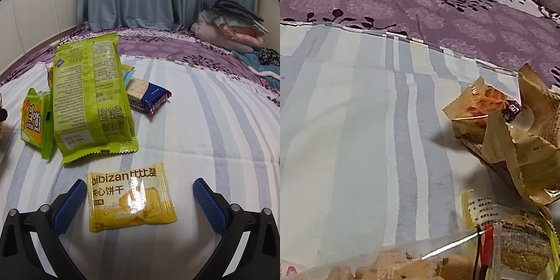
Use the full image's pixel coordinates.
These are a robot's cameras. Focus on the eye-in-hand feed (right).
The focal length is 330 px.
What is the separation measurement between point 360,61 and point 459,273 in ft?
1.268

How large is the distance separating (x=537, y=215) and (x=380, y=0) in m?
0.637

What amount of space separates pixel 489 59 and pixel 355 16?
10.17 inches

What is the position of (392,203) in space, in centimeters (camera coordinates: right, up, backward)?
(-1.6, -3.7, -19.0)

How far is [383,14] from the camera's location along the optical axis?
2.072 feet

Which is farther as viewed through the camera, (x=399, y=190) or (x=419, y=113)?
(x=419, y=113)

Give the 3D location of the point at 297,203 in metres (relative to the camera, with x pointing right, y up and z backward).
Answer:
(-0.068, -0.034, -0.171)

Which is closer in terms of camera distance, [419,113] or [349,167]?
[349,167]

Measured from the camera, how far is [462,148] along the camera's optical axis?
0.839 feet

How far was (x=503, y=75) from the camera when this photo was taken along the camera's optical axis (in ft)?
1.835

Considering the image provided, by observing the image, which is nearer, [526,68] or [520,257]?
[520,257]

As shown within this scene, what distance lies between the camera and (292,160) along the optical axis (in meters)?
0.196

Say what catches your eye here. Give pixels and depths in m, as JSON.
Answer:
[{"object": "round cake packet", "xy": [521, 246], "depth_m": 0.163}]

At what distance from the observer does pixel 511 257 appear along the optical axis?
0.531 ft

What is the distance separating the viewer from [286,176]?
0.603 feet

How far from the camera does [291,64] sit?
0.304 metres

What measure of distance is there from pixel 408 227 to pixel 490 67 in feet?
1.476

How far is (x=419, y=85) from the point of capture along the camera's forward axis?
324mm
